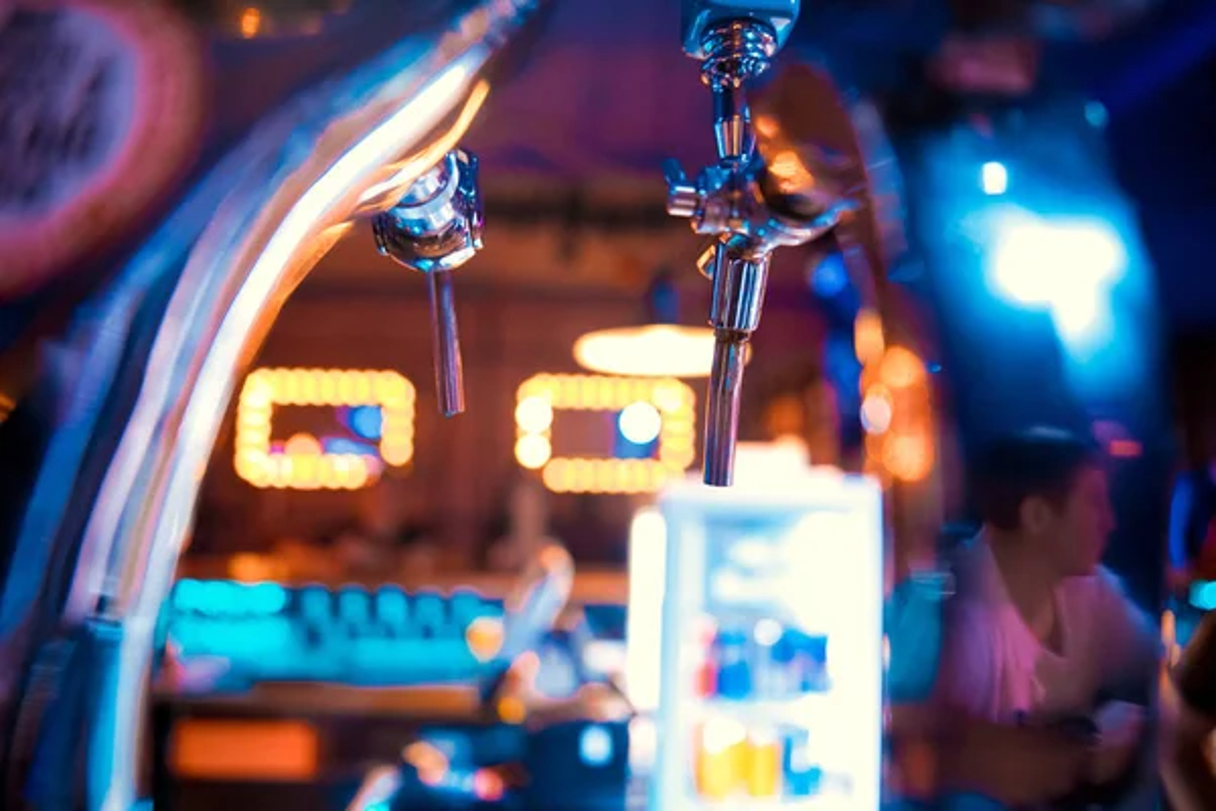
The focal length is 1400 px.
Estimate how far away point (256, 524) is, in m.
4.167
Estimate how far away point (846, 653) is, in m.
2.298
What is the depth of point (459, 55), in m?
0.597
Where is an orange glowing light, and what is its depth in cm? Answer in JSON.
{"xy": [604, 400], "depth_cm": 417.5}
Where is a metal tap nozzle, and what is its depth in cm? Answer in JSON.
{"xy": [438, 252], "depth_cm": 71.1}
